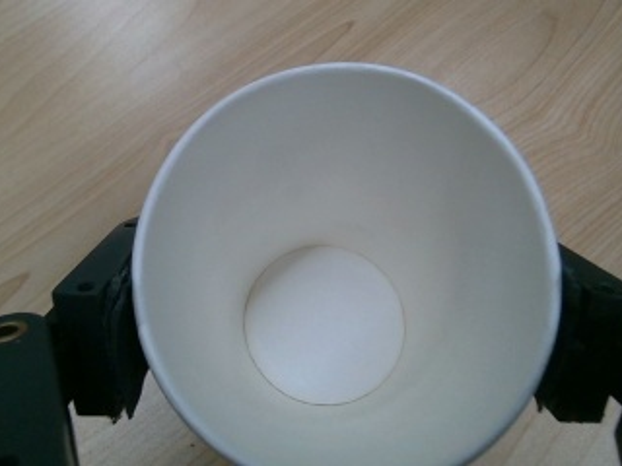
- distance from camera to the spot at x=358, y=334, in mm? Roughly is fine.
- Roughly 129 millimetres.
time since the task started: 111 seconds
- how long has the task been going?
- it's been going for 111 seconds.
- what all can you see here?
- there's an empty white cup, two black gripper fingers and a light wood-look surface.
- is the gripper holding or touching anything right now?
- yes, it looks like it has a white cup between its black fingers.
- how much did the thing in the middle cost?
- i can't tell what it cost from a photo.
